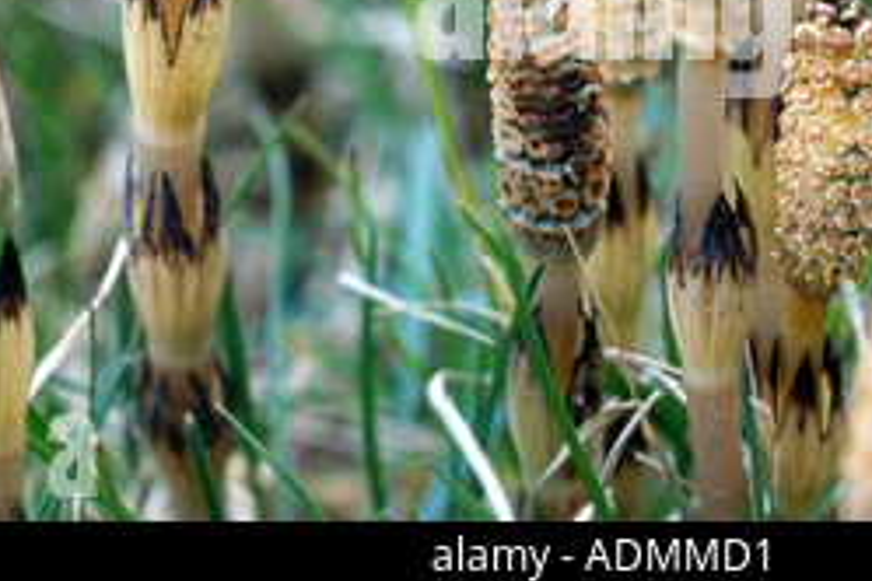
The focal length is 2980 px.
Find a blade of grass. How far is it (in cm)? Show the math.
Pixel: (278, 306)
Endpoints: (267, 124), (278, 516)
Apparent span = sqrt((278 - 267)^2 + (516 - 124)^2) = 392 px
True span: about 6.3 cm
Depth = focal length * true span / apparent span = 2980 * 6.3 / 392 = 47.9 cm
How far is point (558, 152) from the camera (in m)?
0.358
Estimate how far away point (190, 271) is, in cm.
38.8
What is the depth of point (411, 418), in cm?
49.0
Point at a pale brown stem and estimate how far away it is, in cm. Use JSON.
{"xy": [761, 141], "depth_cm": 37.3}
